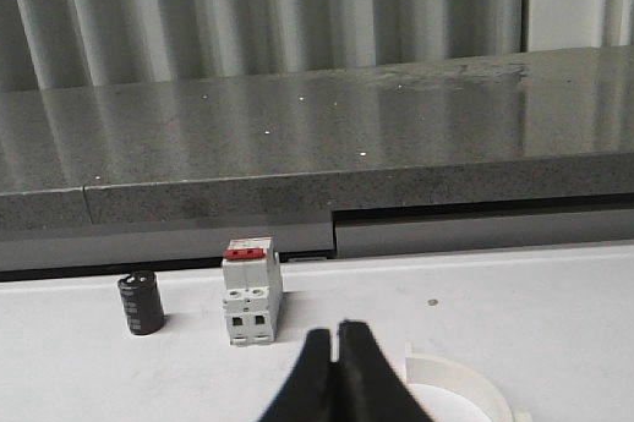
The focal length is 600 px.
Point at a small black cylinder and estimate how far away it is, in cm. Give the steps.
Location: (138, 291)
Edge pixels: (134, 272), (148, 333)
Apparent size = √((148 - 134)² + (333 - 272)²) = 63 px
Physical size ≈ 5.2 cm
Distance from the camera = focal length × physical size / apparent size = 600 × 5.2 / 63 = 49.5 cm
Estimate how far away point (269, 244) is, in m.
0.494
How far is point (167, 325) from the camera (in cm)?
51.9
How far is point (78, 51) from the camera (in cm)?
116.0
